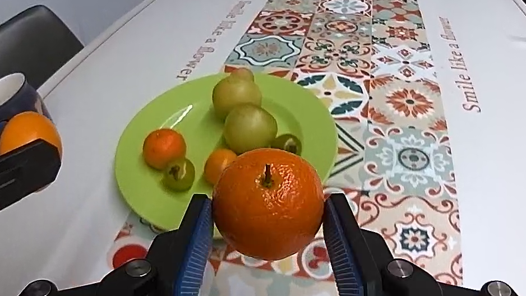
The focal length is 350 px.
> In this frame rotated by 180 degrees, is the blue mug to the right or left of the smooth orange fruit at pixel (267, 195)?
Right
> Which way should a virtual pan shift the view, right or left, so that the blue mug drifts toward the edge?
Right
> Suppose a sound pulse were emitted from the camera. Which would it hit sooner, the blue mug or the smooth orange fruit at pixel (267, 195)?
The smooth orange fruit
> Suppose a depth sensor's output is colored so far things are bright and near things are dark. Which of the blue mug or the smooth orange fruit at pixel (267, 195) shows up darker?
The smooth orange fruit
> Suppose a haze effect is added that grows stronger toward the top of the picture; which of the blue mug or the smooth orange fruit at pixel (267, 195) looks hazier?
The blue mug
